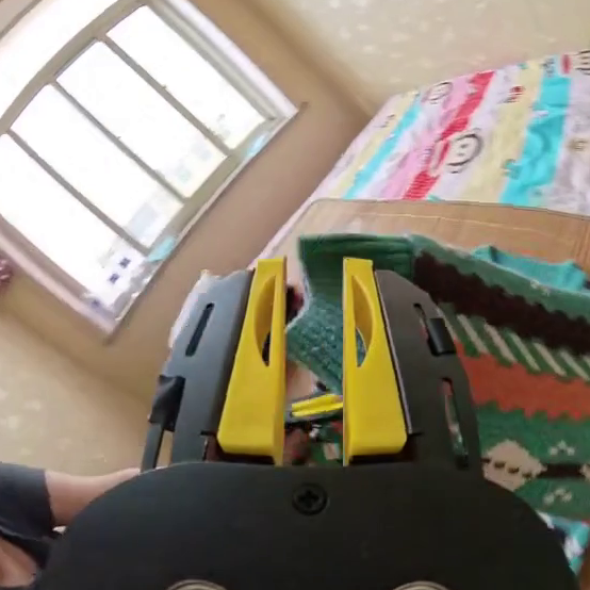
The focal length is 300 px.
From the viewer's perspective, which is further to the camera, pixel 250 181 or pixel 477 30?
pixel 250 181

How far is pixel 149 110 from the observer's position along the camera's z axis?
1643 mm

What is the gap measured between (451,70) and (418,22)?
289 mm

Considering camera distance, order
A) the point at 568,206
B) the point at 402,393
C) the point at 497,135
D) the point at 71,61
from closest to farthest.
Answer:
1. the point at 402,393
2. the point at 568,206
3. the point at 497,135
4. the point at 71,61

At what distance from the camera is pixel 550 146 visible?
548 millimetres

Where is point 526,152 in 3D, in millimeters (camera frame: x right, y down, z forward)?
(633, -373, 603)

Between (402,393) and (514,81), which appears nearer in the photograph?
(402,393)

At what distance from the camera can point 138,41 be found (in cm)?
142.1

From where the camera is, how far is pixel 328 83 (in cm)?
175.8

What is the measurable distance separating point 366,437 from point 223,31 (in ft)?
7.294

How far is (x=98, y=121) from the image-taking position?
1.545 meters

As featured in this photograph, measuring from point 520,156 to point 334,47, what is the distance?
1.432 metres

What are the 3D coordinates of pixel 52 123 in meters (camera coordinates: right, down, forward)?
(-1.690, -1.124, 1.431)

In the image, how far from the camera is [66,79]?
1343 millimetres

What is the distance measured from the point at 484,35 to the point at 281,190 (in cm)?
145.3

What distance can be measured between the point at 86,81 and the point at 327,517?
246.0 centimetres

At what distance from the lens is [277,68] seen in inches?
63.88

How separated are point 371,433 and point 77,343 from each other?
2300 mm

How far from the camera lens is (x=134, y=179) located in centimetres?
176.5

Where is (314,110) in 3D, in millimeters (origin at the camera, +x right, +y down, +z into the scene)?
(128, -1252, 1788)

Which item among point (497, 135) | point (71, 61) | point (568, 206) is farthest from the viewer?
point (71, 61)

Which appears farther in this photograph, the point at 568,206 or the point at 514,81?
the point at 514,81

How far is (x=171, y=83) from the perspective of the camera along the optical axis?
1.626 m
